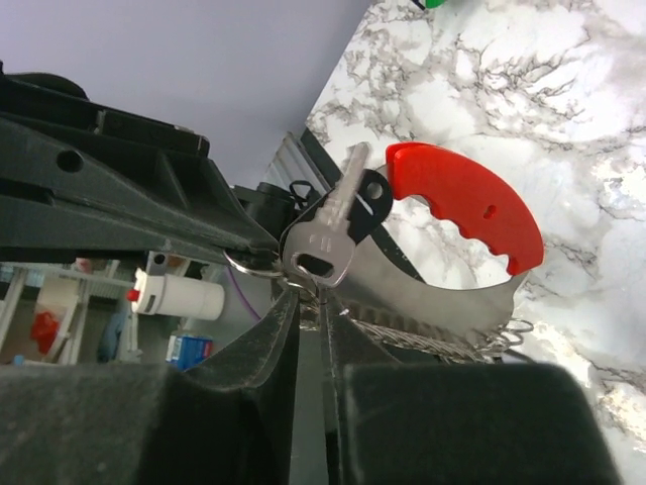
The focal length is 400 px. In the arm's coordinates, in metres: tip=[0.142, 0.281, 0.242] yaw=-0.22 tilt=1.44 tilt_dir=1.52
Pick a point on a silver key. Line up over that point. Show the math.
Silver key: pixel (319, 241)
Where the gripper would land: (430, 327)
Gap right in the picture ~ 0.015 m (as if seen from straight overhead; perspective puts the point's pixel left of the landing spot)
Gap up in the picture ~ 0.015 m
Picture right, in the arm's axes = (cos(yaw), sin(yaw)) = (cos(-0.22), sin(-0.22)) = (0.976, -0.218)
Picture up, in the arm's axes = (-sin(yaw), cos(yaw)) = (0.218, 0.976)
Move = gap right * picture right + gap up * picture up = 0.015 * (0.976, -0.218) + 0.015 * (0.218, 0.976) = (0.018, 0.011) m
New position = tip + move = (0.142, 0.281) + (0.018, 0.011) = (0.160, 0.292) m
Length of the move = sqrt(0.018**2 + 0.011**2) = 0.021 m
Lined up already (within 0.02 m)? 0.021 >= 0.02, so no
